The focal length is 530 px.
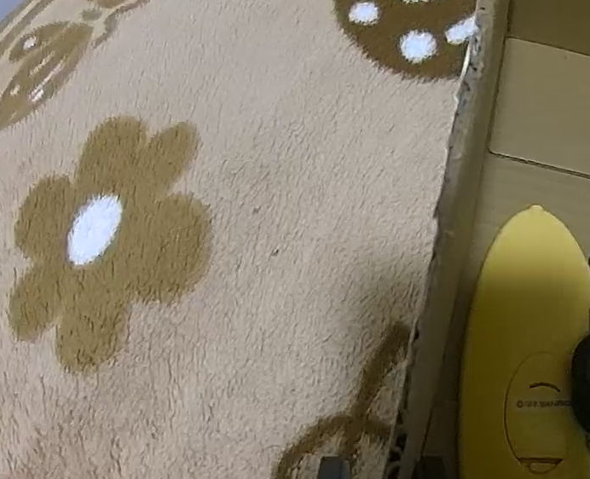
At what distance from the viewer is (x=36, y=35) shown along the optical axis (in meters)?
0.349

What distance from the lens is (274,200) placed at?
0.213 meters

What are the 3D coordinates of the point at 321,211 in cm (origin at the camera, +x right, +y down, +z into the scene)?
(1.0, -1.1, 20.6)

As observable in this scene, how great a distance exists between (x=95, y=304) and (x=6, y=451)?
0.262ft

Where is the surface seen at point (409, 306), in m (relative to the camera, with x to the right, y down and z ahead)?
(0.040, 0.023, 0.182)

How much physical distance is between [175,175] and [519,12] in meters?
0.168

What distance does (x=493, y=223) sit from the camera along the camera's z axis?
187 millimetres

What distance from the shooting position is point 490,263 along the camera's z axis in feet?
0.587

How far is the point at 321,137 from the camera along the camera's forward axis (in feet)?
0.725

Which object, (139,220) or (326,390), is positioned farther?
(139,220)

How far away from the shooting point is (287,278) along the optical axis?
19.8 centimetres

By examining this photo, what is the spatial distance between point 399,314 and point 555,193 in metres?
0.079

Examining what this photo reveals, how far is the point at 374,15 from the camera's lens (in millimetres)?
247

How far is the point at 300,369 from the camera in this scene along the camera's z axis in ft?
0.597

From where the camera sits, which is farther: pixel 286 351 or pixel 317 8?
pixel 317 8

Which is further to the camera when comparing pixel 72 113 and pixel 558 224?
pixel 72 113

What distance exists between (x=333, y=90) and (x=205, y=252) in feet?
0.298

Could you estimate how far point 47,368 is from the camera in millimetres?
209

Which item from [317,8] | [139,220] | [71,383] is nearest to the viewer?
[71,383]

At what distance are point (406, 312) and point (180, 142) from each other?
0.132 meters

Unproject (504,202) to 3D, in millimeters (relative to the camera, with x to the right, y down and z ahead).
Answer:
(79, -16, 189)

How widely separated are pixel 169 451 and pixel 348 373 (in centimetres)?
7.4

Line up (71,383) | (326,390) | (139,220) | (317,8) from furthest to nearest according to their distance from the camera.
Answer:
1. (317,8)
2. (139,220)
3. (71,383)
4. (326,390)
